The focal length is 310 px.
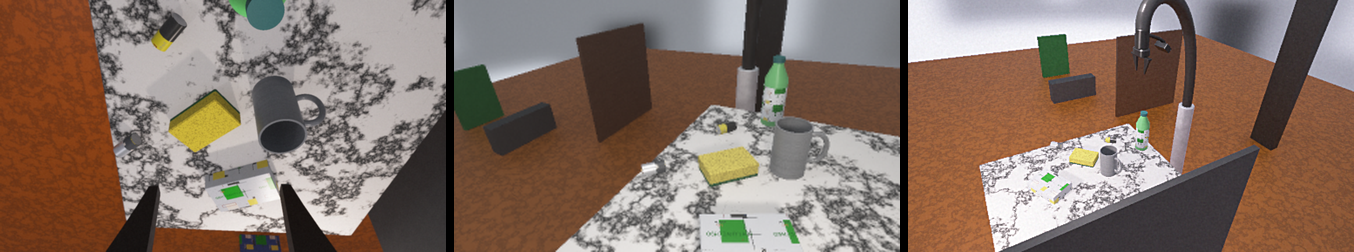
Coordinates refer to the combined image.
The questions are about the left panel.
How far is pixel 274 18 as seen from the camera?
0.824 ft

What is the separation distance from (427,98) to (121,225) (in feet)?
7.76

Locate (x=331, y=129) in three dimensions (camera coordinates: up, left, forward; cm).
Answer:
(-0.7, -20.2, 58.8)

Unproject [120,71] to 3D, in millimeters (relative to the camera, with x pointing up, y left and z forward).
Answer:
(86, 162, 493)

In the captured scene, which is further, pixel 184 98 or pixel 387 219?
pixel 387 219

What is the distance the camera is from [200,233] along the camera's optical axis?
2.55m

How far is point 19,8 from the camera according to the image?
130.1cm

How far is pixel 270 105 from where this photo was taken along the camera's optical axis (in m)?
0.45

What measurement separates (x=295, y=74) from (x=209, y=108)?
0.485ft

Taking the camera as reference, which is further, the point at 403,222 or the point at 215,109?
the point at 403,222

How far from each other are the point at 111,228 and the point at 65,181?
624mm

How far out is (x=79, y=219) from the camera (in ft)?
7.82

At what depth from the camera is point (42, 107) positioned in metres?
1.65

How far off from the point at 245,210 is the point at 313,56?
1.404 feet

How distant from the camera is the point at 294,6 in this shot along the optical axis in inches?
16.93

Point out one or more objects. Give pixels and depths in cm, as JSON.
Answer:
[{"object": "box", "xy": [242, 186], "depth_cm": 63.9}, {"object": "mug", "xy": [280, 107], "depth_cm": 44.4}, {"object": "battery", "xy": [169, 32], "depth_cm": 42.4}, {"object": "sponge", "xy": [204, 121], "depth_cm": 52.4}]

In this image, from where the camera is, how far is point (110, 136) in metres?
1.80

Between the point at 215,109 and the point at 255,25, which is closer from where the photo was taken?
the point at 255,25
